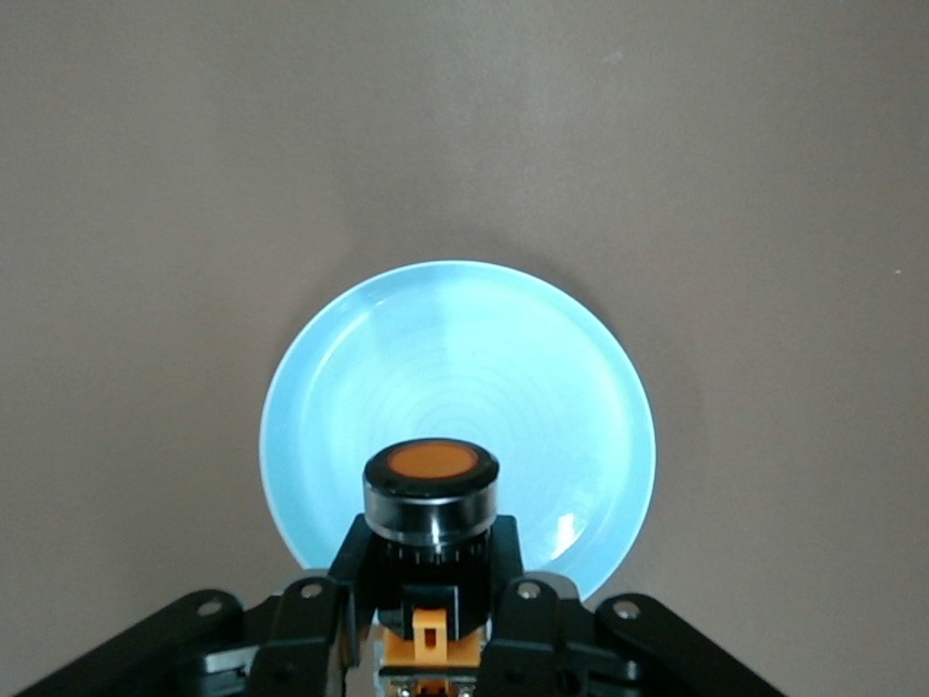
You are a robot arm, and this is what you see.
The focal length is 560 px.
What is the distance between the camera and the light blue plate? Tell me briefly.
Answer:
10.5 inches.
